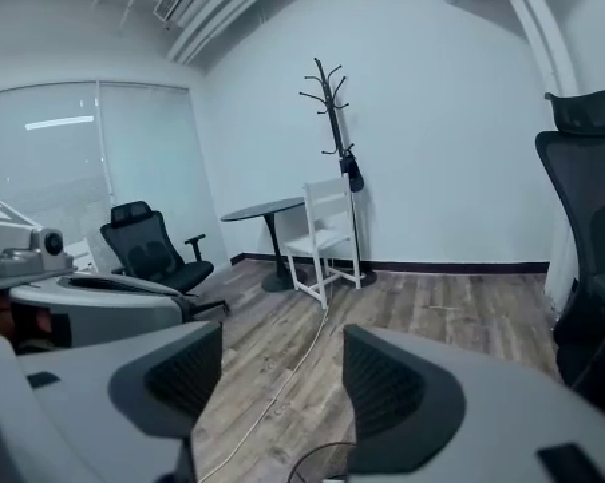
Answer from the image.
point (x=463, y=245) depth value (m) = 1.31
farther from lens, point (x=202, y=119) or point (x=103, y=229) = point (x=202, y=119)
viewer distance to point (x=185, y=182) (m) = 2.00
